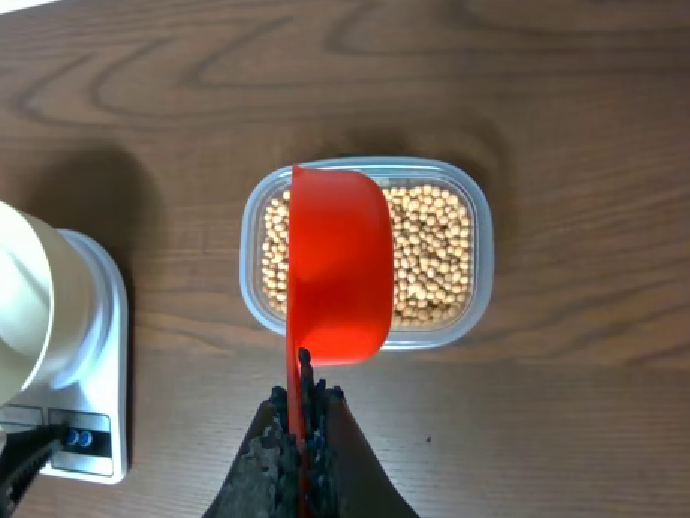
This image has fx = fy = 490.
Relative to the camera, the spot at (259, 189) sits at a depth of 12.9 inches.
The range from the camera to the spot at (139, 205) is 16.8 inches.
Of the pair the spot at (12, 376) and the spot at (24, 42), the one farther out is the spot at (24, 42).
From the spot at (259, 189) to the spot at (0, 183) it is 12.8 inches.
